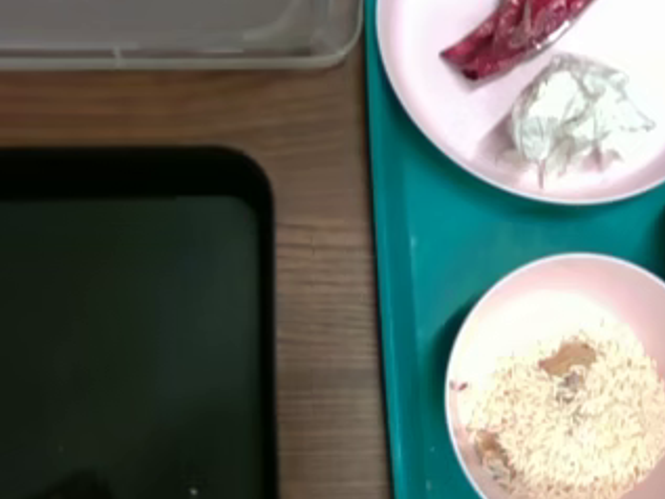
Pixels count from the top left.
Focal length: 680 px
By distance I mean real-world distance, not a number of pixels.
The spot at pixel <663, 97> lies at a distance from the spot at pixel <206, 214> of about 9 inches.
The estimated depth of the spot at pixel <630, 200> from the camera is 13 inches.
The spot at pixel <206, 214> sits 13 inches from the camera.
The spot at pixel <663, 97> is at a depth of 13 inches.
